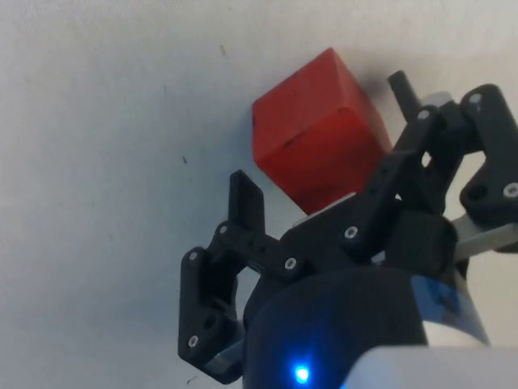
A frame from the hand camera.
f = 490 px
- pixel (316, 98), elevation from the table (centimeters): 3
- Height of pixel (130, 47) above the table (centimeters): 0
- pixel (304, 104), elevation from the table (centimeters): 3
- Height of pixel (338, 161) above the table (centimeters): 5
